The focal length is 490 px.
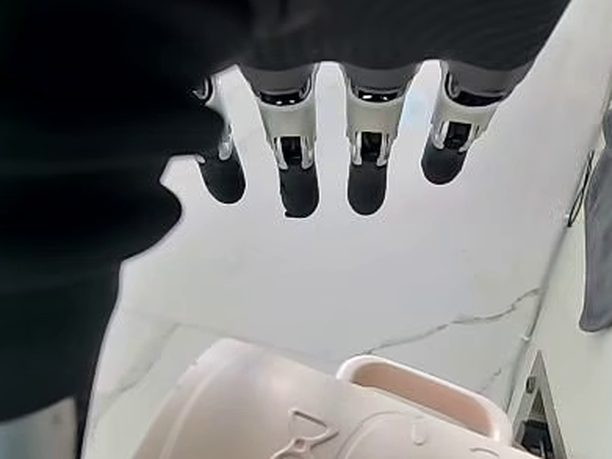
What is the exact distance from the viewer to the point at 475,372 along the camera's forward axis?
2.726 feet

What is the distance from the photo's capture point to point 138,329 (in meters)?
1.04

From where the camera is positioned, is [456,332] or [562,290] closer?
[562,290]

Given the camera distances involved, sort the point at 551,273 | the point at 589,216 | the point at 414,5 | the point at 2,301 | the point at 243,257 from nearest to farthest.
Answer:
the point at 2,301, the point at 414,5, the point at 589,216, the point at 551,273, the point at 243,257

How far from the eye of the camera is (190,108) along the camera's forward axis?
6.7cm

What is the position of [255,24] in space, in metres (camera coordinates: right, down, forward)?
(-0.007, -0.029, 0.073)

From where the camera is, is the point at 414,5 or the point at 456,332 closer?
the point at 414,5

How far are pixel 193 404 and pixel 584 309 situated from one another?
22.19 inches

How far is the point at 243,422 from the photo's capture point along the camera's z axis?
95 mm

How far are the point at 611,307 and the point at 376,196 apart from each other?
399 mm

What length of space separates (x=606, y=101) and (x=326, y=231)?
447 millimetres

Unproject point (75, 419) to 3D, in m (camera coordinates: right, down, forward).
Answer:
(-0.033, 0.027, 0.069)

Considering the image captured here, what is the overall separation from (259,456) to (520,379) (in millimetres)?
825

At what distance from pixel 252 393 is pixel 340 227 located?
740 millimetres

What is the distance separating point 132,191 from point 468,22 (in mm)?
61

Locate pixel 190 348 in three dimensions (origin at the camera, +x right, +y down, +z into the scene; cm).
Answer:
(-24.0, 24.9, 101.1)

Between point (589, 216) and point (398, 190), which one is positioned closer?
point (589, 216)

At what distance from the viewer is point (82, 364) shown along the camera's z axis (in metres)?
0.07

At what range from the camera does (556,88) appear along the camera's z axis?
0.69 metres

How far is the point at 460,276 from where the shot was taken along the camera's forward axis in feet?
2.60

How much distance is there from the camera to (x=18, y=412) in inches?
2.40

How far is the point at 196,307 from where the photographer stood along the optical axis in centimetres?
97.4

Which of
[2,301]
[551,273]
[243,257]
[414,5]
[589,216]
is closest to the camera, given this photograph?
[2,301]
